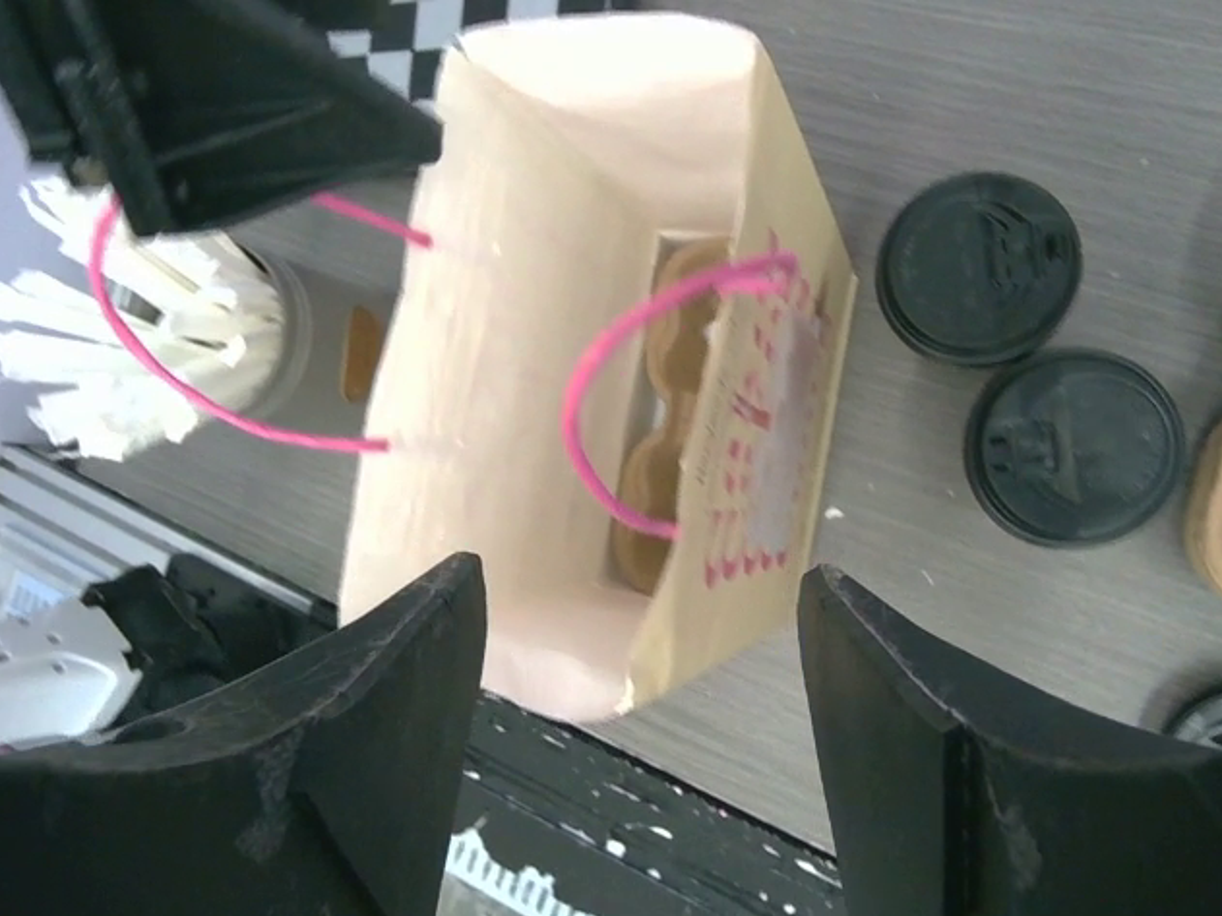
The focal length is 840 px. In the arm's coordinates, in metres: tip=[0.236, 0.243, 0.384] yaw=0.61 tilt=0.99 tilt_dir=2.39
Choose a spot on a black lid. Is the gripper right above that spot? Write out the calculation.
Black lid: at (982, 246)
Spot straight below the gripper: (834, 551)
Error right in the picture ≈ 0.080 m
Error up in the picture ≈ 0.138 m
Picture right, in the arm's axes = (cos(yaw), sin(yaw)) = (cos(0.61), sin(0.61)) = (0.820, 0.573)
Picture up, in the arm's axes = (-sin(yaw), cos(yaw)) = (-0.573, 0.820)
Move = error right × picture right + error up × picture up = 0.080 × (0.820, 0.573) + 0.138 × (-0.573, 0.820) = (-0.013, 0.159) m
Target = tip + move = (0.236, 0.243) + (-0.013, 0.159) = (0.223, 0.402) m
Length of the move = √((-0.013)² + 0.159²) = 0.160 m
Lined up (within 0.02 m)? 0.160 ≥ 0.02, so no
